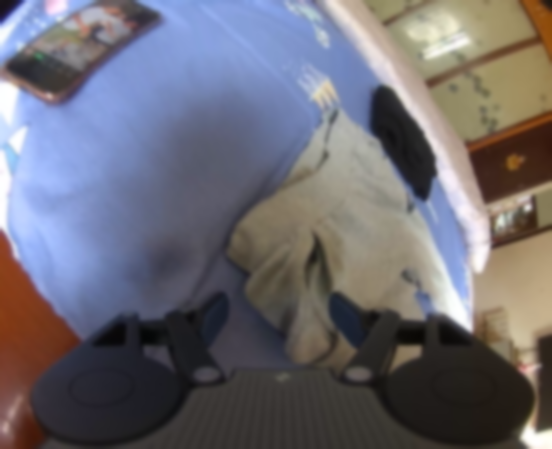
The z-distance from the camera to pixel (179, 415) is 44mm.
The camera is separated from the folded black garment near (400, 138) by 488mm.
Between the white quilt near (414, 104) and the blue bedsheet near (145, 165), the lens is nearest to the blue bedsheet.
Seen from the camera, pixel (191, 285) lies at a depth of 156mm.
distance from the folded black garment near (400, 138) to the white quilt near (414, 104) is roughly 440mm
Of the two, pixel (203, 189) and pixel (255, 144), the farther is pixel (255, 144).
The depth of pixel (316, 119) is 325mm.
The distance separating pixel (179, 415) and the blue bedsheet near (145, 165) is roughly 152mm.
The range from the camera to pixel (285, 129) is 265mm.
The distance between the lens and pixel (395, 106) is 508mm.
